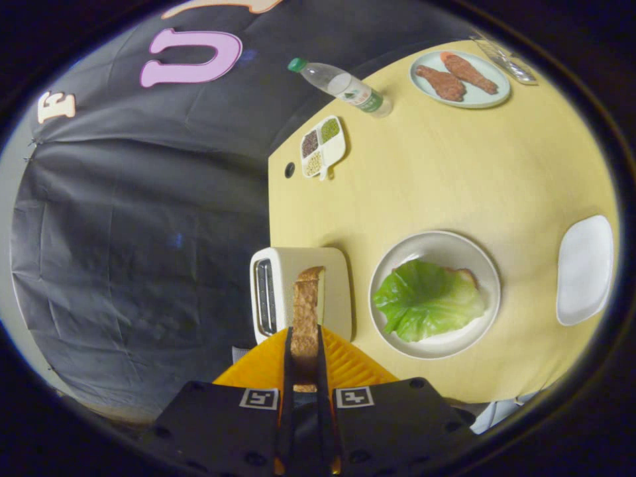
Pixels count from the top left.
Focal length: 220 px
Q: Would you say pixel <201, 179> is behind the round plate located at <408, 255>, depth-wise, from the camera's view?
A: Yes.
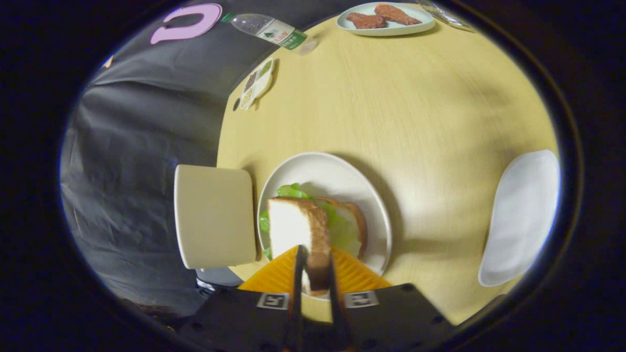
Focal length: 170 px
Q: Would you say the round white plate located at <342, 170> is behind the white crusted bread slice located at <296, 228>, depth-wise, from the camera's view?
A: Yes.
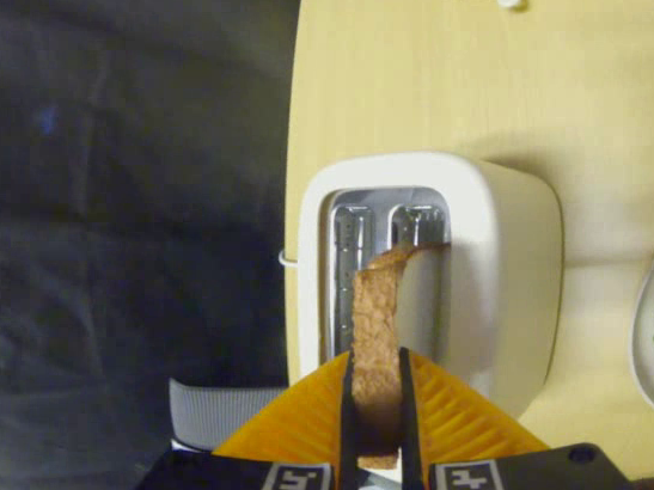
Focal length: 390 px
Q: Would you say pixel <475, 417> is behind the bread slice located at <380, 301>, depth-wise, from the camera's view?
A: No.
